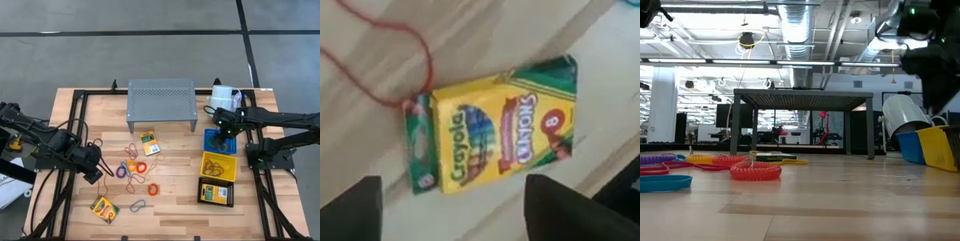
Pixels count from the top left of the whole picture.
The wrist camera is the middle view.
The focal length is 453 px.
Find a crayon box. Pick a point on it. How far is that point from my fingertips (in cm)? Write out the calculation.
Where the fingertips would meet: pixel (459, 193), depth ~ 11.0 cm
Crayon box: pixel (495, 124), depth ~ 27.8 cm
Ahead = object depth - fingertip depth = 27.8 - 11.0 = 16.8 cm
Right of the fingertips ~ 3.8 cm
Down from the fingertips ~ -1.3 cm
Total distance = sqrt(ahead**2 + right**2 + down**2) = sqrt(16.8**2 + 3.8**2 + (-1.3)**2) = 17.3 cm
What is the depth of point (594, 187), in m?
0.35
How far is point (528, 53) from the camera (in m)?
0.28
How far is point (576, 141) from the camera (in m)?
0.32
